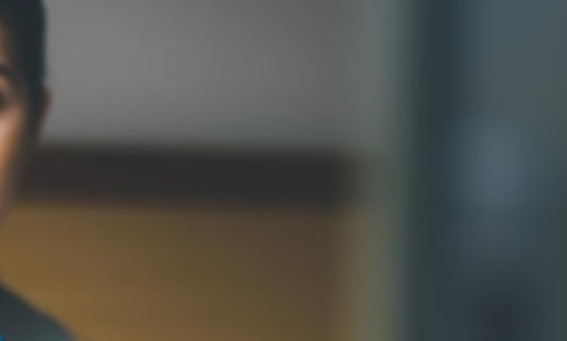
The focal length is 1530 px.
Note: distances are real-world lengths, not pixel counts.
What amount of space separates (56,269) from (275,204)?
31 cm

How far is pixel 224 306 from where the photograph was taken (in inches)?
81.5

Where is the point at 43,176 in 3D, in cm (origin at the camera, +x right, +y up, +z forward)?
(-30, -1, 188)

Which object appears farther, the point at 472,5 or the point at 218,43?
the point at 218,43

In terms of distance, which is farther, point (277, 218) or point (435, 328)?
point (277, 218)

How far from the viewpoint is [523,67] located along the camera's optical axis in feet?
1.03

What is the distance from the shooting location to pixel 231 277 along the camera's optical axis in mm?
2059

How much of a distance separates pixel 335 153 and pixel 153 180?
25cm

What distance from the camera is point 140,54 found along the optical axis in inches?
73.7

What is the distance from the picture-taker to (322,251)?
2096mm

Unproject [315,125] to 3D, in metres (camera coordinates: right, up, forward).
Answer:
(0.04, 0.06, 2.01)

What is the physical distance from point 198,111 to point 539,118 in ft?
5.39

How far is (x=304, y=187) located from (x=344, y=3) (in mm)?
249

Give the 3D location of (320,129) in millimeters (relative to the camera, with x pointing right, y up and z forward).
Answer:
(48, 54, 2016)

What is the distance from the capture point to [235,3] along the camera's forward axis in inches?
75.4

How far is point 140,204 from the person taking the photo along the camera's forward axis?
1970mm

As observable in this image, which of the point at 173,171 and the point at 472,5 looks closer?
the point at 472,5

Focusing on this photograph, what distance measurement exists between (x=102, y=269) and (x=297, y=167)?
29cm

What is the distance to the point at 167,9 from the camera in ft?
6.13

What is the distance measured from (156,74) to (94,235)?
23cm

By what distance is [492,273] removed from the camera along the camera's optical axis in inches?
12.2
